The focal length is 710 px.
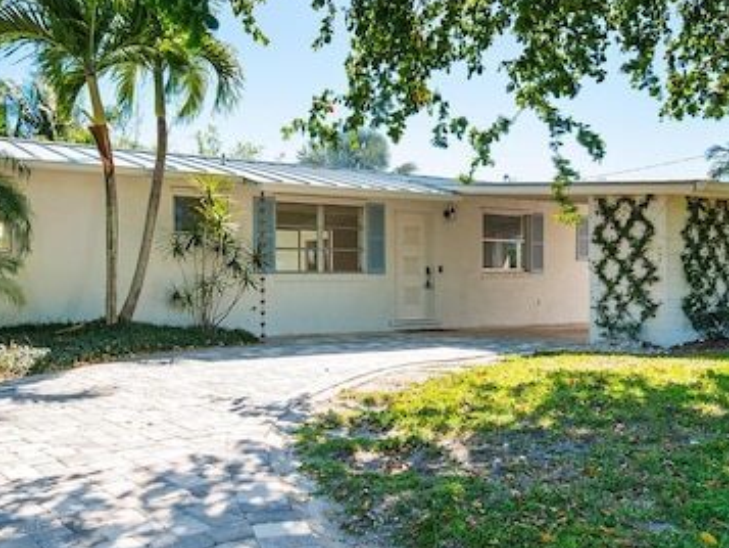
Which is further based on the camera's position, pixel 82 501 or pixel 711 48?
pixel 711 48

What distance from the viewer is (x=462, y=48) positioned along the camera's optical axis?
7989 mm

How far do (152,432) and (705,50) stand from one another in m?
7.76

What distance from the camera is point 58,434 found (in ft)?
17.3

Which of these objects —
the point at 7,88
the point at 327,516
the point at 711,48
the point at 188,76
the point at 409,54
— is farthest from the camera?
the point at 7,88

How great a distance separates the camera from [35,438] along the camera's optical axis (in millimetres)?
5156

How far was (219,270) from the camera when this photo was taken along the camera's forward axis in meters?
11.9

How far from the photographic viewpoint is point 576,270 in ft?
54.8

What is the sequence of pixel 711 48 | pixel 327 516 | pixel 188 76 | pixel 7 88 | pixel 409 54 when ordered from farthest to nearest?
1. pixel 7 88
2. pixel 188 76
3. pixel 711 48
4. pixel 409 54
5. pixel 327 516

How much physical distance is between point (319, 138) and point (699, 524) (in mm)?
5032

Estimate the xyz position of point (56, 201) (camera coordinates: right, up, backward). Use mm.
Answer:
(-4766, 1116, -10720)

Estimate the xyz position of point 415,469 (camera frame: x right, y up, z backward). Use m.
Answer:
(0.31, -1.20, -4.40)

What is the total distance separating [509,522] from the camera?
11.1ft

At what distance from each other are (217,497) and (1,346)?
613 cm

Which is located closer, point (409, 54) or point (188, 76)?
point (409, 54)

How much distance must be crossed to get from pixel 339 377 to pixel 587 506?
14.9ft

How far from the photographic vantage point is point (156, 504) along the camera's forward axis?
380 cm

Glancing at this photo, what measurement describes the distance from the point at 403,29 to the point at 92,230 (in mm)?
6210

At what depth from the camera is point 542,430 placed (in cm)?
506

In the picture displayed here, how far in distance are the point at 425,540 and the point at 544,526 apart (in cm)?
54

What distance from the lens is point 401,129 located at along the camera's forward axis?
24.5 feet

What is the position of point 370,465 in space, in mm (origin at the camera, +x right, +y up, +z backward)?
(31, -1233, -4591)

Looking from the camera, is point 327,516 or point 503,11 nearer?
point 327,516
